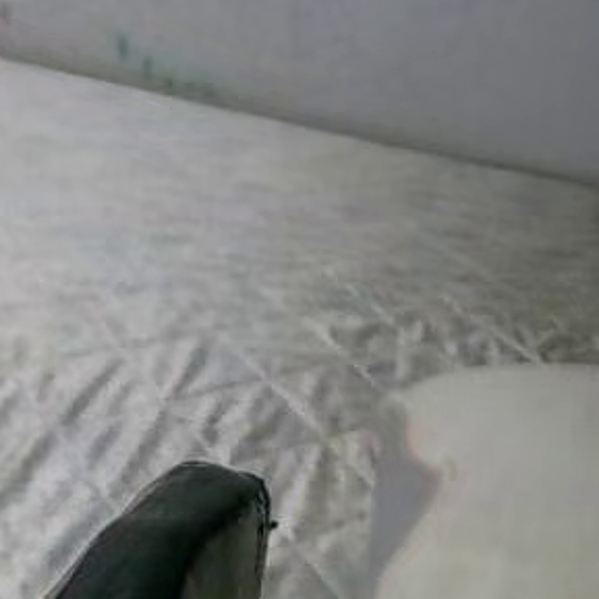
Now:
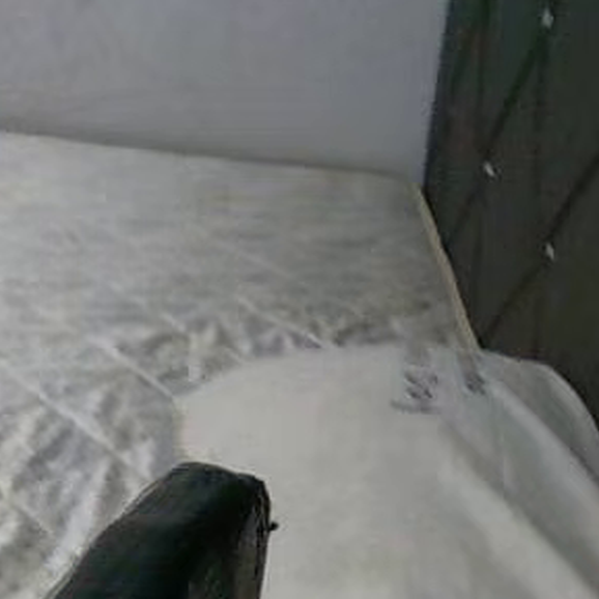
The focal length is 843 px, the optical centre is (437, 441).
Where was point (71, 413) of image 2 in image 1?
[286, 394]
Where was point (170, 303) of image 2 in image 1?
[381, 295]
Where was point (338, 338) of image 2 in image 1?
[543, 351]
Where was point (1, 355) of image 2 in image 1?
[223, 328]
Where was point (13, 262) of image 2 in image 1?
[237, 237]
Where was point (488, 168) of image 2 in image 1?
out of view
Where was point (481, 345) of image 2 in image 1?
out of view
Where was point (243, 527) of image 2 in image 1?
on the gripper
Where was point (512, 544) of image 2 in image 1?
out of view
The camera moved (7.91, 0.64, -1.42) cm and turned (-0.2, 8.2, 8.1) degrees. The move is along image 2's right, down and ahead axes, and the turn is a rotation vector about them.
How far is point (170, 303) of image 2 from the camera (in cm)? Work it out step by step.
In image 1: (381, 295)
Lens distortion: small
With the camera's turn undone = (381, 295) rotated by (0.2, -8.2, -8.1) degrees = (237, 307)
Disparity in x = 237 - 170 = 67 px
Pixels from centre = 237 - 437 = -200 px
Depth = (focal length · move right - pixels from centre · move ahead) / disparity = (843 · 7.91 - (-200) · (-1.42)) / 67 = (6668.13 - 284) / 67 = 6384.13 / 67 = 95.3 cm
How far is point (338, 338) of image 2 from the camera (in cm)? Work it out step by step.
In image 1: (543, 351)
Lens distortion: small
With the camera's turn undone = (543, 351) rotated by (0.2, -8.2, -8.1) degrees = (408, 343)
Disparity in x = 408 - 338 = 70 px
Pixels from centre = 408 - 437 = -29 px
Depth = (focal length · move right - pixels from centre · move ahead) / disparity = (843 · 7.91 - (-29) · (-1.42)) / 70 = (6668.13 - 41.18) / 70 = 6626.95 / 70 = 94.7 cm
